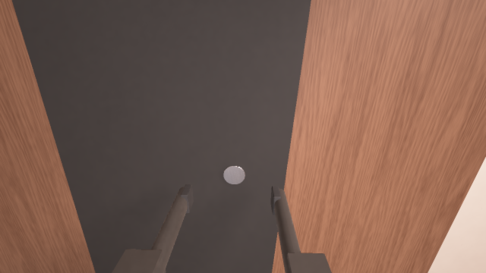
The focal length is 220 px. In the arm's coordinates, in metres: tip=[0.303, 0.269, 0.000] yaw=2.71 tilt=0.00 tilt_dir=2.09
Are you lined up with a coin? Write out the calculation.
Coin: pixel (234, 174)
Going straight down, the gripper lands at: (234, 172)
Error right in the picture ≈ 0.000 m
Error up in the picture ≈ -0.003 m
Picture right, in the arm's axes = (cos(yaw), sin(yaw)) = (cos(2.71), sin(2.71)) = (-0.908, 0.418)
Picture up, in the arm's axes = (-sin(yaw), cos(yaw)) = (-0.418, -0.908)
Move = error right × picture right + error up × picture up = 0.000 × (-0.908, 0.418) + (-0.003) × (-0.418, -0.908) = (0.001, 0.003) m
Target = tip + move = (0.303, 0.269) + (0.001, 0.003) = (0.304, 0.272) m
Distance to move = √(0.001² + 0.003²) = 0.003 m
Lined up (within 0.02 m)? 0.003 < 0.02, so yes
